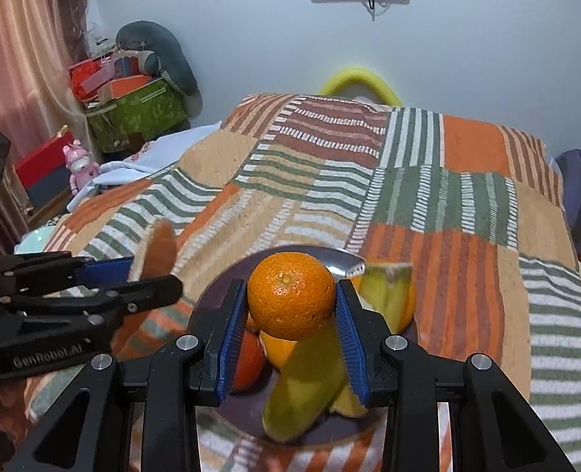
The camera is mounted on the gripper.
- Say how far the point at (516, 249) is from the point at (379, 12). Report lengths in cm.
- 108.4 cm
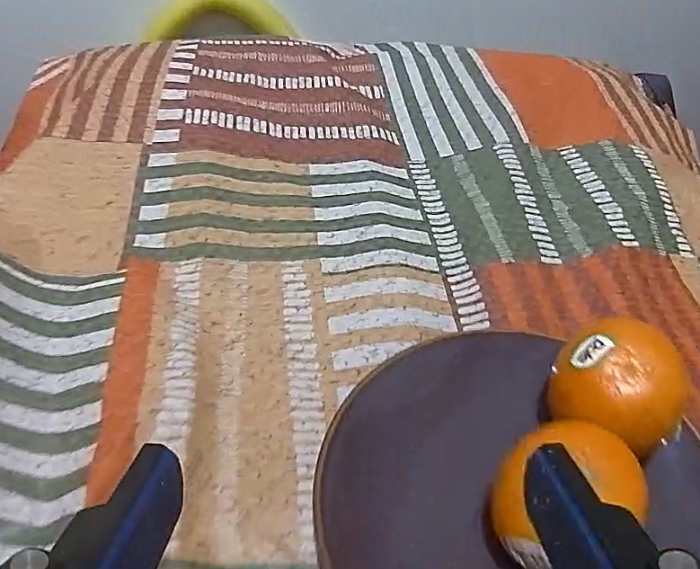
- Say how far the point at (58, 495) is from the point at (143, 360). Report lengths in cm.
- 8.1 cm
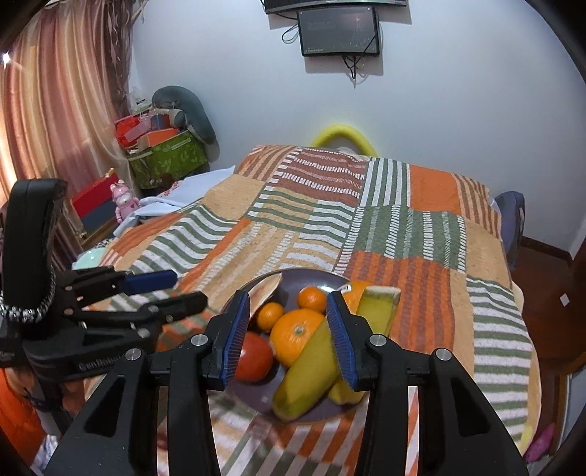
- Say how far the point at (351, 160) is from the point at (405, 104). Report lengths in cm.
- 75.9 cm
